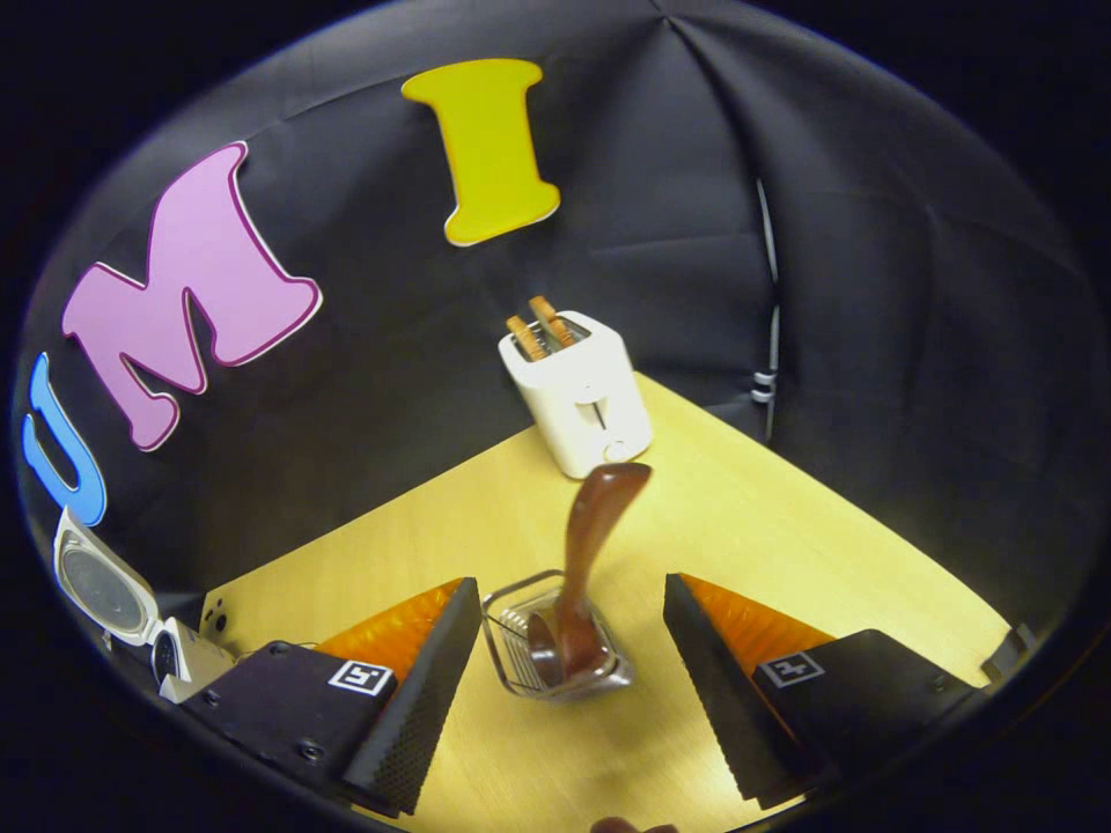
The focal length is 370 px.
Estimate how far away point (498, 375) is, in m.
0.52
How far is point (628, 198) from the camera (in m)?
0.41
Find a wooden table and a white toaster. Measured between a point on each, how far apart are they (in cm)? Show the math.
Wooden table: pixel (797, 544), depth ≈ 27.1 cm
White toaster: pixel (583, 395), depth ≈ 36.7 cm
Difference across the image ≈ 24.8 cm
Depth difference = 36.7 − 27.1 = 9.6 cm
Straight-line distance = √(difference across the image² + depth difference²) = √(24.8² + 9.6²) = 26.6 cm
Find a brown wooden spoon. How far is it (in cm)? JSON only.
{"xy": [591, 532], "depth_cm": 16.4}
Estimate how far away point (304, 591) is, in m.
0.42
